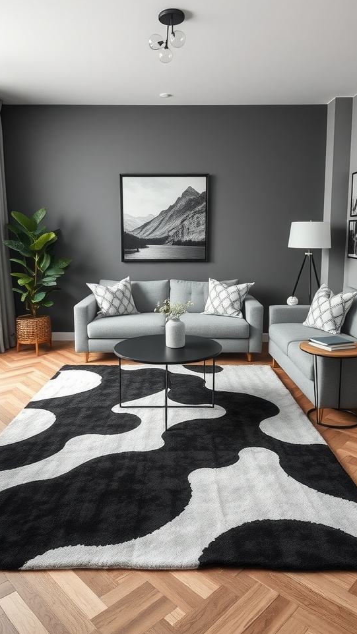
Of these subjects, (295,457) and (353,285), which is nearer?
(295,457)

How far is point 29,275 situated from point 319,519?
4495mm

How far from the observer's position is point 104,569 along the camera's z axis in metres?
1.96

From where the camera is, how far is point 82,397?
385cm

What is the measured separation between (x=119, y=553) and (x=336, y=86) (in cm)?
462

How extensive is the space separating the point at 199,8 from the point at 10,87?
98.6 inches

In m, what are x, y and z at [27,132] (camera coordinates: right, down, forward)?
(-1.73, -2.12, 5.54)

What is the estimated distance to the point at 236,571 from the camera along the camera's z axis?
195 centimetres

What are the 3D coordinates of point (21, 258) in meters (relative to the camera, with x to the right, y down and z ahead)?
(-1.85, -0.69, 5.71)

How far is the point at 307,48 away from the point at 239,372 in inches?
109

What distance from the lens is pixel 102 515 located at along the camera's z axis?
2263 millimetres

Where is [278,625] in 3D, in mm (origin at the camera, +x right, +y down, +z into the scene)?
(347, 1074, 1697)

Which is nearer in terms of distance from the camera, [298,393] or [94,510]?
[94,510]

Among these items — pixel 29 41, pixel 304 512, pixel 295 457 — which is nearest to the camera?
pixel 304 512

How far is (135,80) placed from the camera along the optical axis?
4603 millimetres

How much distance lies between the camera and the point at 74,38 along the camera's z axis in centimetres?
362

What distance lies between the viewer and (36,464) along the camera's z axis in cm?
275

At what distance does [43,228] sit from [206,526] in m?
3.99

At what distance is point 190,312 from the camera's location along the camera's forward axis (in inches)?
215

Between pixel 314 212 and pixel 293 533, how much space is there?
4.27 meters

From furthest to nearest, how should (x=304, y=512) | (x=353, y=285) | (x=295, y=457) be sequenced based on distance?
(x=353, y=285), (x=295, y=457), (x=304, y=512)

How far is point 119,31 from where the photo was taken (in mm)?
3508

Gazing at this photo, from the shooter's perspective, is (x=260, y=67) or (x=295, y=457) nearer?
(x=295, y=457)
